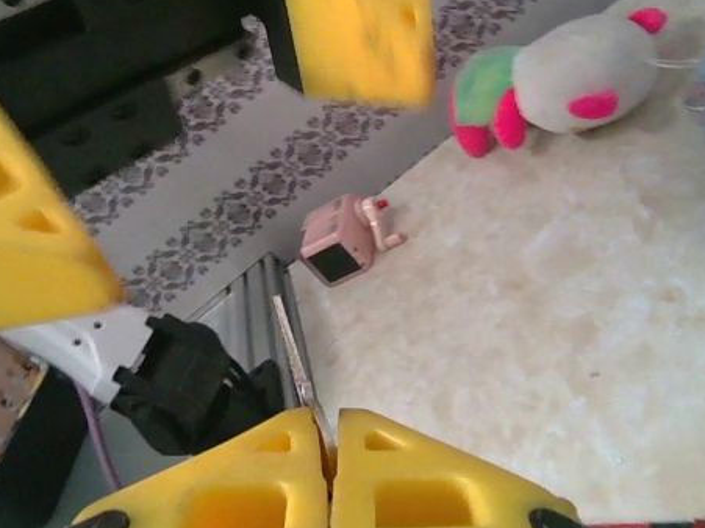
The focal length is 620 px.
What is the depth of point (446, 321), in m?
0.50
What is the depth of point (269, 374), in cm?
59.1
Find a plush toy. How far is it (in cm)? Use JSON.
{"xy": [580, 77], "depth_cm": 49.1}
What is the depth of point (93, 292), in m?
0.11
